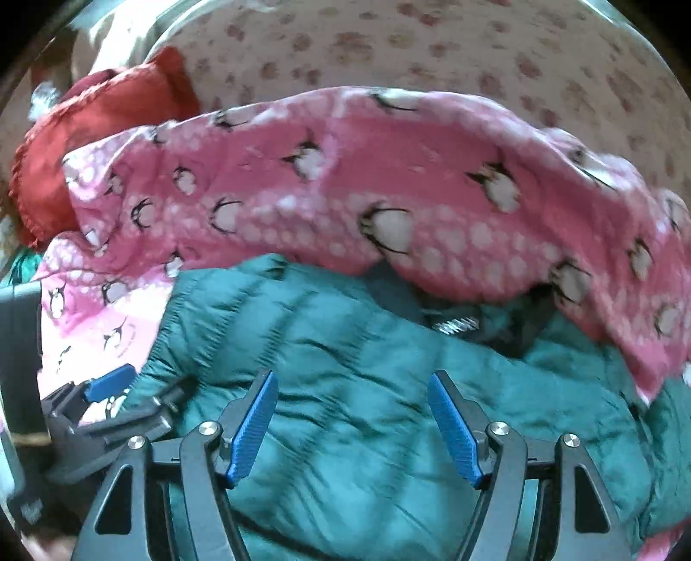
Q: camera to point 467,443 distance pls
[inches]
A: 2.7 in
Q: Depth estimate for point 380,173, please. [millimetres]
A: 217 mm
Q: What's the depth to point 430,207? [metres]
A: 0.215 m
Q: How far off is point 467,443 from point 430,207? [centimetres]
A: 19.8 cm
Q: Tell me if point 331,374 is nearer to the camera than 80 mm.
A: no
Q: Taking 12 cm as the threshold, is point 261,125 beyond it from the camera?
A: yes
